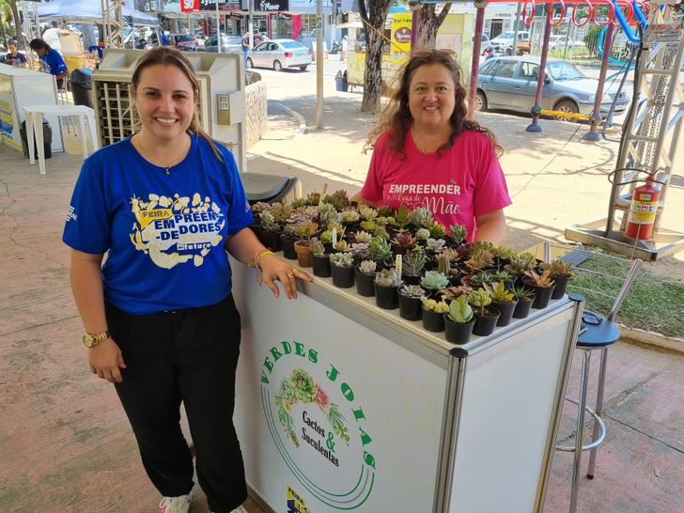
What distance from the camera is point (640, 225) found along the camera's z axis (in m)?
5.37

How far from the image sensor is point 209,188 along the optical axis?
1.85m

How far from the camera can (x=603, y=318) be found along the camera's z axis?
8.14 feet

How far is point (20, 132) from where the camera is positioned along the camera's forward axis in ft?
29.8

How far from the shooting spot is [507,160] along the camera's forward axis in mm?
9484

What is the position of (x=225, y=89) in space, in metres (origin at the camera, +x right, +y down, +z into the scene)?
(-1.04, -1.48, 5.07)

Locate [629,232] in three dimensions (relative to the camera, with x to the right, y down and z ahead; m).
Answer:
(2.73, -0.23, 5.54)

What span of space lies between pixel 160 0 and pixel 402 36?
43321 millimetres

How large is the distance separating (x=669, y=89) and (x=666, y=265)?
1.57m

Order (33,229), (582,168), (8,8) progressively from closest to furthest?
1. (33,229)
2. (582,168)
3. (8,8)

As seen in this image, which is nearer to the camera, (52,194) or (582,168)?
(52,194)

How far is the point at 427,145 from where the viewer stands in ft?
7.79

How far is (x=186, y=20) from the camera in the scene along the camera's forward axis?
166 feet

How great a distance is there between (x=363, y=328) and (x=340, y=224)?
517mm

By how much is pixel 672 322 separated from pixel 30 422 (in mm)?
4102

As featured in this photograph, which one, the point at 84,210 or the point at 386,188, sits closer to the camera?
the point at 84,210

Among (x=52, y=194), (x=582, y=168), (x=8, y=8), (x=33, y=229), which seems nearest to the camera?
(x=33, y=229)

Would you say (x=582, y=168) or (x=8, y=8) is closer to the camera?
(x=582, y=168)

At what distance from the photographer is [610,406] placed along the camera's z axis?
10.6 ft

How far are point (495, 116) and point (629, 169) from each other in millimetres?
9497

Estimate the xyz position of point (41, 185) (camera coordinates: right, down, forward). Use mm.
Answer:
(-4008, -947, 7564)

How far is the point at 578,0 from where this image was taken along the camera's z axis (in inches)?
323

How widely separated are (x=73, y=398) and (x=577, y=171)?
26.2 ft
